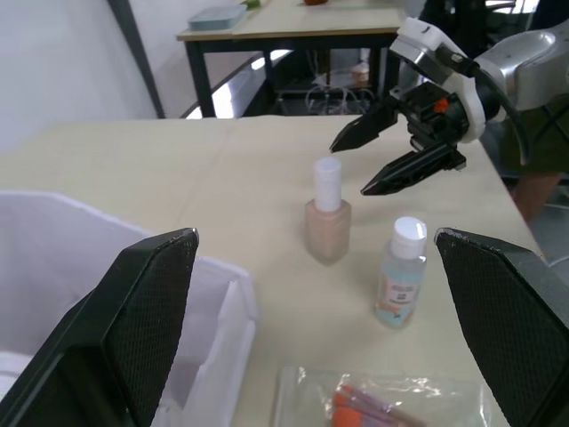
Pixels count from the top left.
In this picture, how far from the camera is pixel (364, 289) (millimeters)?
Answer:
329 mm
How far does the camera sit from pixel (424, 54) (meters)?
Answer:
0.266 m
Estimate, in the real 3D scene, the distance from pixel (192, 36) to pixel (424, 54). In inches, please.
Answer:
41.3 in
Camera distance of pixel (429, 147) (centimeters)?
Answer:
29.4 cm
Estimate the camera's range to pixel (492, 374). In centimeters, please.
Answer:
7.4 cm
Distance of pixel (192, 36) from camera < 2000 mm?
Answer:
yes
